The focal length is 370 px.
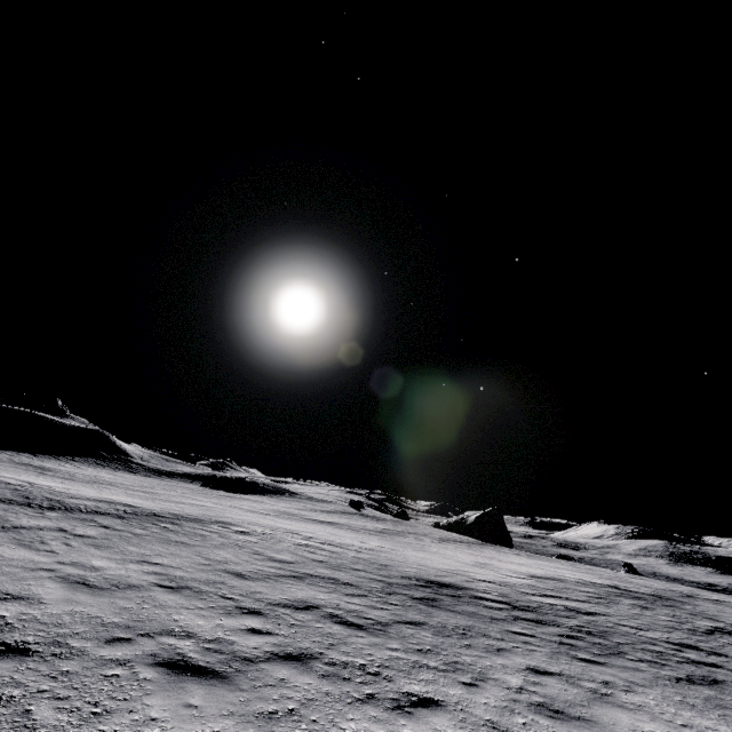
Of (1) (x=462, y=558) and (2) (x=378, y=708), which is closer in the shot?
(2) (x=378, y=708)

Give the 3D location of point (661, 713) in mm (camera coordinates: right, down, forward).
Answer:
(5421, 6365, 6711)

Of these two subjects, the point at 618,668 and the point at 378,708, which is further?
the point at 618,668

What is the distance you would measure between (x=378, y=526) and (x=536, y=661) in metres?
34.8

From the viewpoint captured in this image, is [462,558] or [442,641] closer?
[442,641]

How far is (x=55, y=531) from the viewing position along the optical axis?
38.4 feet

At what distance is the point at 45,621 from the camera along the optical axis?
585 cm

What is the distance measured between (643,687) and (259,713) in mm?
8375

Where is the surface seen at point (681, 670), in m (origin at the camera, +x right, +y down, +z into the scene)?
(8.20, 7.93, 9.52)

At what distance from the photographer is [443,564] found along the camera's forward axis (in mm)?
20875

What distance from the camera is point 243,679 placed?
5215 mm

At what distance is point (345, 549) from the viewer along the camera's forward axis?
19531 millimetres

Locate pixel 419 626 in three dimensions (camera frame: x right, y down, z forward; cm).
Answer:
(133, 649, 912)

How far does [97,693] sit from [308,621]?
447 cm

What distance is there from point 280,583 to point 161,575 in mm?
3165

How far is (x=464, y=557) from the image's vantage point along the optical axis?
87.0ft

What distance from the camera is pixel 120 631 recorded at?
5.98 metres

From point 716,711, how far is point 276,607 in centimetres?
921

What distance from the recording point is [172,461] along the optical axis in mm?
75875

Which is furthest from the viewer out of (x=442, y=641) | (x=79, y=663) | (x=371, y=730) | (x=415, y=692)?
(x=442, y=641)

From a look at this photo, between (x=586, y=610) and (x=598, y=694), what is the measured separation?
1037 cm

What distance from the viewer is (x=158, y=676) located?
4.93m

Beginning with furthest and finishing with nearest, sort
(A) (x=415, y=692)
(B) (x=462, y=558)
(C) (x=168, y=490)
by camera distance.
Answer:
(C) (x=168, y=490), (B) (x=462, y=558), (A) (x=415, y=692)
